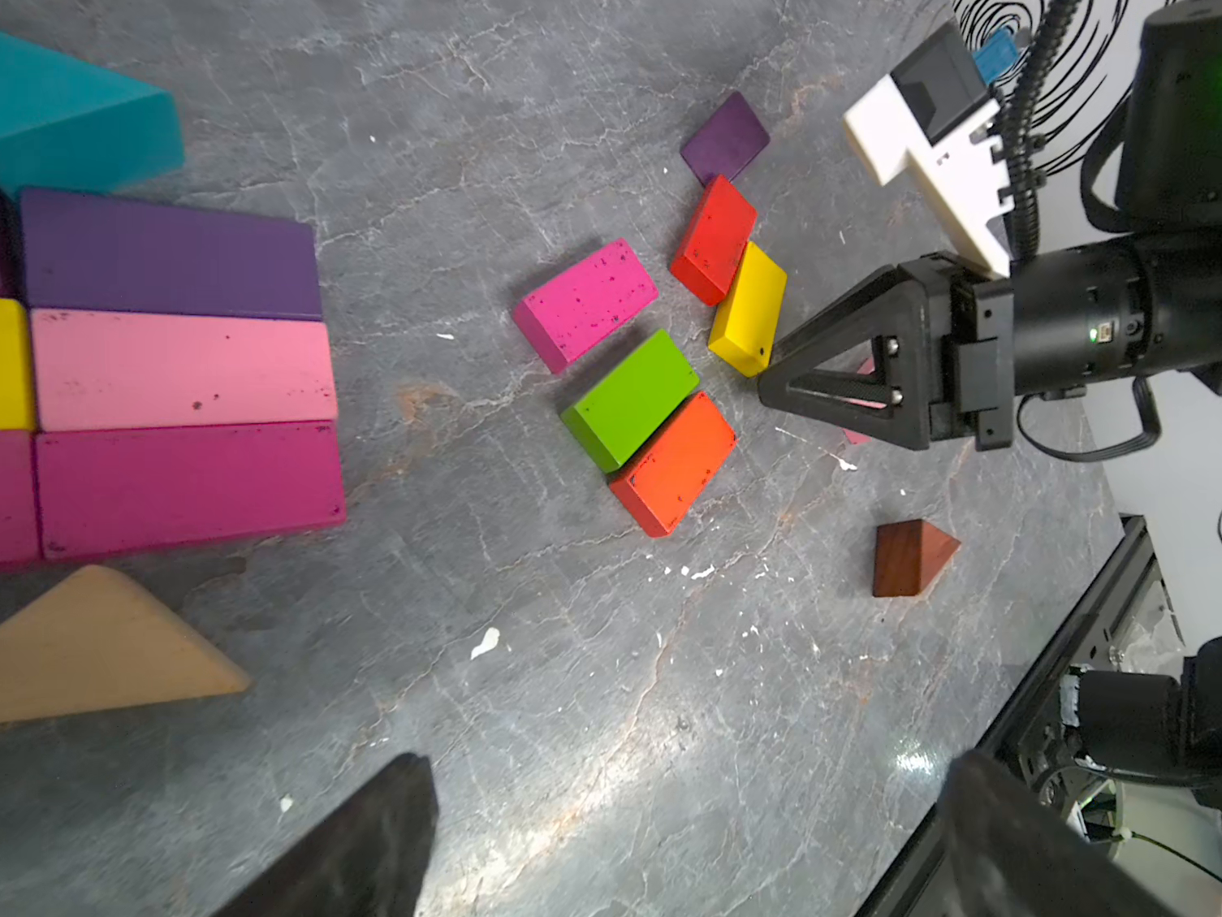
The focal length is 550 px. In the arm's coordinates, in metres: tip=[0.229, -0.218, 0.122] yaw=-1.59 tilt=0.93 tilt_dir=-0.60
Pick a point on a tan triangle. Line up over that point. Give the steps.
Tan triangle: at (70, 657)
Going straight down, the gripper lands at: (483, 703)
Gap right in the image ≈ -0.095 m
Gap up in the image ≈ 0.017 m
Image right, in the arm's axes = (cos(yaw), sin(yaw)) = (cos(-1.59), sin(-1.59)) = (-0.019, -1.000)
Image up, in the arm's axes = (-sin(yaw), cos(yaw)) = (1.000, -0.019)
Move = gap right × image right + gap up × image up = -0.095 × (-0.019, -1.000) + 0.017 × (1.000, -0.019) = (0.019, 0.095) m
New position = tip + move = (0.229, -0.218) + (0.019, 0.095) = (0.248, -0.123) m
Length of the move = √(0.019² + 0.095²) = 0.097 m
Lined up before the move (within 0.02 m)? 0.097 ≥ 0.02, so no
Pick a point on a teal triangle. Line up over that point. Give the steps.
Teal triangle: at (38, 101)
Going straight down, the gripper lands at: (483, 703)
Gap right in the image ≈ -0.124 m
Gap up in the image ≈ 0.134 m
Image right, in the arm's axes = (cos(yaw), sin(yaw)) = (cos(-1.59), sin(-1.59)) = (-0.019, -1.000)
Image up, in the arm's axes = (-sin(yaw), cos(yaw)) = (1.000, -0.019)
Move = gap right × image right + gap up × image up = -0.124 × (-0.019, -1.000) + 0.134 × (1.000, -0.019) = (0.136, 0.121) m
New position = tip + move = (0.229, -0.218) + (0.136, 0.121) = (0.365, -0.097) m
Length of the move = √(0.136² + 0.121²) = 0.182 m
Lined up before the move (within 0.02 m)? 0.182 ≥ 0.02, so no
